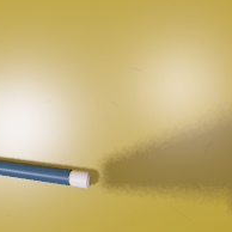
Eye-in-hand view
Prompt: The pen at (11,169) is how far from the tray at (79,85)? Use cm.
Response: 4.9

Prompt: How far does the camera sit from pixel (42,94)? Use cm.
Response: 19.2

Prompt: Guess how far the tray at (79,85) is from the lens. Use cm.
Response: 18.8

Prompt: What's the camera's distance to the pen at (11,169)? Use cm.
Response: 19.1

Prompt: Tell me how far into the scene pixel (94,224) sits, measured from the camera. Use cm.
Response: 19.4

